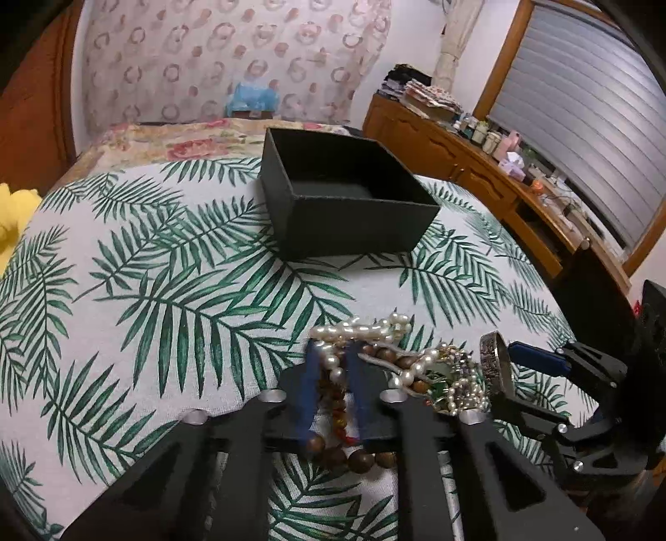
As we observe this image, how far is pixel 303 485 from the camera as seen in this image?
0.099 metres

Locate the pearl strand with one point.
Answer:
(358,329)

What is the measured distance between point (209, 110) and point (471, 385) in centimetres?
211.1

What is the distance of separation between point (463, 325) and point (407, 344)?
0.217 ft

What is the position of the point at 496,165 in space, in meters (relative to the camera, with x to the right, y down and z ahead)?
(0.890, -0.639, 1.074)

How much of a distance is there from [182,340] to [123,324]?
1.77 inches

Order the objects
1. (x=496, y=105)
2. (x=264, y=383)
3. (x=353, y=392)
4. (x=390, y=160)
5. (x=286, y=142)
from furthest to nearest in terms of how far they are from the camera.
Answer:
(x=496, y=105), (x=390, y=160), (x=286, y=142), (x=264, y=383), (x=353, y=392)

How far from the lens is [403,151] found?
5.228 ft

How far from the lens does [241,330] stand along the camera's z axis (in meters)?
0.144

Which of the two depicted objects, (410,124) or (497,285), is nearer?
(497,285)

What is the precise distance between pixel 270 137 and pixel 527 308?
0.336 meters

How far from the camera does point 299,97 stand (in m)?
1.581

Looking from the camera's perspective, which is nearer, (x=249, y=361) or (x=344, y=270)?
(x=249, y=361)

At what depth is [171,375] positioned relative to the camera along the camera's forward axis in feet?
0.374

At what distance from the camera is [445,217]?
310 mm

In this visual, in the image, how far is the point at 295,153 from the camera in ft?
0.769

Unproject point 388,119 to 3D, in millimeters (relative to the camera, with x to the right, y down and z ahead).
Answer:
(432, -1277, 1670)

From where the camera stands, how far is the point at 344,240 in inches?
7.48
